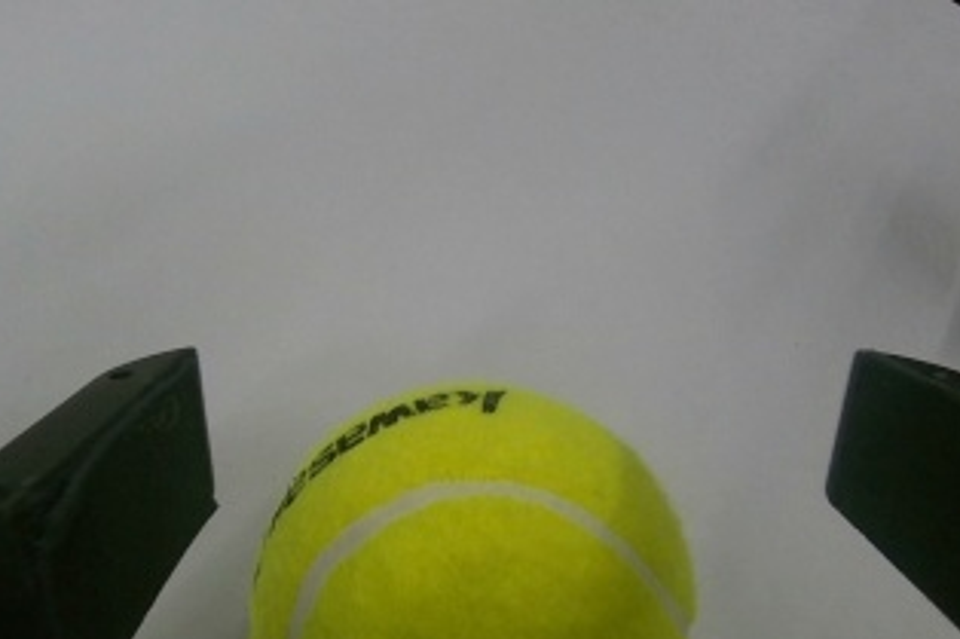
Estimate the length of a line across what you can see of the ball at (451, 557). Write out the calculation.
Real size: about 6.1 cm
Endpoints: (258, 557), (689, 557)
Apparent size = 689 - 258 = 431 px
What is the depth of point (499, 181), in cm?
20.0
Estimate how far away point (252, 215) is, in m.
0.174
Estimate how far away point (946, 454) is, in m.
0.079
